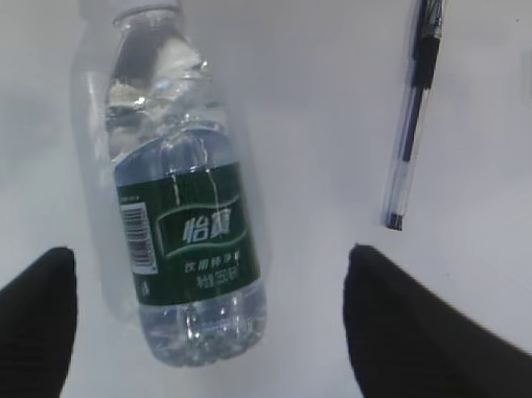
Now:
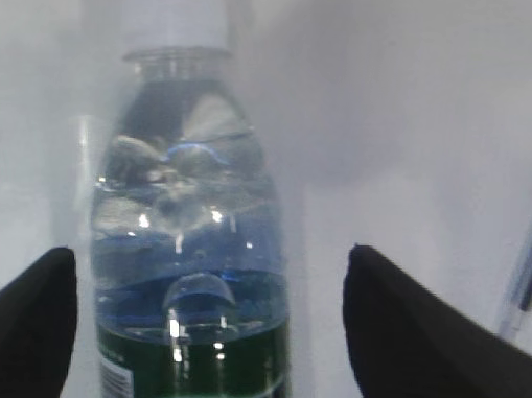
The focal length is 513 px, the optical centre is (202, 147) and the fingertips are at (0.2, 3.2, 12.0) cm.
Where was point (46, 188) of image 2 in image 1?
[69, 125]
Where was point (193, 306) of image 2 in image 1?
[176, 152]
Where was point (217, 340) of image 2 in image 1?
[195, 170]
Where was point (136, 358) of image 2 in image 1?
[145, 193]
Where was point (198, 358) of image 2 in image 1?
[183, 183]
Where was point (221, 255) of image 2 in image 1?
[189, 123]
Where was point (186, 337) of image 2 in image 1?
[174, 171]
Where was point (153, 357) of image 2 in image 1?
[156, 188]
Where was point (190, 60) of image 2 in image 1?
[155, 15]
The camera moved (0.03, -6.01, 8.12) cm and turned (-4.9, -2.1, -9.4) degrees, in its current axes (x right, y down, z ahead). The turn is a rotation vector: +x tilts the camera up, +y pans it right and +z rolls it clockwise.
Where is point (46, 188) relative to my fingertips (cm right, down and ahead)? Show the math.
Match in image 1: (69, 125)
Lens distortion: small
With the camera's turn undone = (69, 125) rotated by (4.9, 2.1, 9.4) degrees = (97, 61)
Shift in y = 61 − 188 = -127 px
Pixels from centre = 61 − 147 = -86 px
Depth = (focal length × move down − pixels from centre × move ahead) / shift = (513 × (-6.01) − (-86) × 8.12) / (-127) = (-3083.13 − (-698.32)) / (-127) = -2384.81 / (-127) = 18.8 cm
Right of the camera = (x − centre x) × depth / focal length = (46 − 202) × 18.8 / 513 = -5.7 cm
Down from the camera = (y − centre y) × depth / focal length = (188 − 147) × 18.8 / 513 = 1.5 cm
Offset = (right, down, depth) − fingertips = (-5.7, 1.5, 18.8) − (0.2, 3.2, 12.0) = (-5.9, -1.7, 6.8) cm
Between the fingers? no
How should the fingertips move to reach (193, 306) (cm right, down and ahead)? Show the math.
Match in image 1: (176, 152)
Lens distortion: small
With the camera's turn undone = (176, 152) rotated by (4.9, 2.1, 9.4) degrees = (198, 105)
Shift in y = 105 − 306 = -201 px
Pixels from centre = 105 − 147 = -42 px
Depth = (focal length × move down − pixels from centre × move ahead) / shift = (513 × (-6.01) − (-42) × 8.12) / (-201) = (-3083.13 − (-341.04)) / (-201) = -2742.09 / (-201) = 13.6 cm
Right of the camera = (x − centre x) × depth / focal length = (193 − 202) × 13.6 / 513 = -0.2 cm
Down from the camera = (y − centre y) × depth / focal length = (306 − 147) × 13.6 / 513 = 4.2 cm
Offset = (right, down, depth) − fingertips = (-0.2, 4.2, 13.6) − (0.2, 3.2, 12.0) = (-0.4, 1.0, 1.6) cm
Between the fingers? maybe
